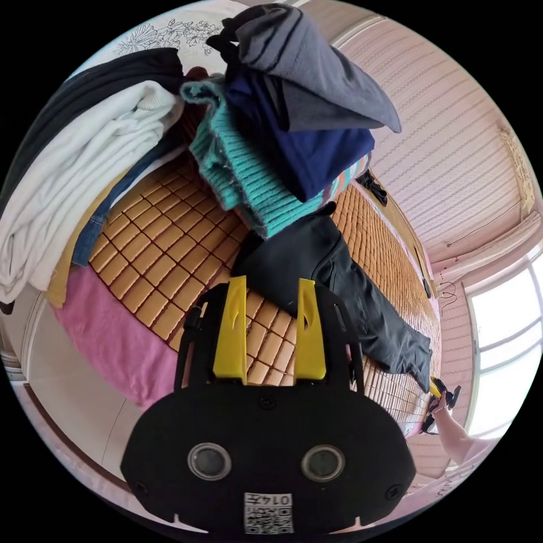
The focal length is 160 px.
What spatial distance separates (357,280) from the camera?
40.3 cm

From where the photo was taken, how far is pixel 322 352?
0.068m

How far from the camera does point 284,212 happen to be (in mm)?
210

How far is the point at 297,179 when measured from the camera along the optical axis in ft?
0.566

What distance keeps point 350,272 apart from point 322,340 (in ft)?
1.219

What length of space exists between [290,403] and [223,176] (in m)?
0.236

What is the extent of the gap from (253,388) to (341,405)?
0.033 metres

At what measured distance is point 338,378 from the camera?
0.189ft

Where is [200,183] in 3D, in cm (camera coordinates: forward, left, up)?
(28.2, 15.4, 19.9)

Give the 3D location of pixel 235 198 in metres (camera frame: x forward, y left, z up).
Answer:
(0.194, 0.051, 0.105)

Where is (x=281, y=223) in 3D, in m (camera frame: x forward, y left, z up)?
(0.214, -0.011, 0.076)

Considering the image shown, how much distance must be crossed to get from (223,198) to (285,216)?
0.293 feet

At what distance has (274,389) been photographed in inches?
1.95

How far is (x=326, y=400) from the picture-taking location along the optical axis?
0.045m

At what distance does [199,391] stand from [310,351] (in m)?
0.051

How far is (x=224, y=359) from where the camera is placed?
0.213 feet

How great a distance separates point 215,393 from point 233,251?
251 millimetres

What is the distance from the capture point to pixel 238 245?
0.285 m
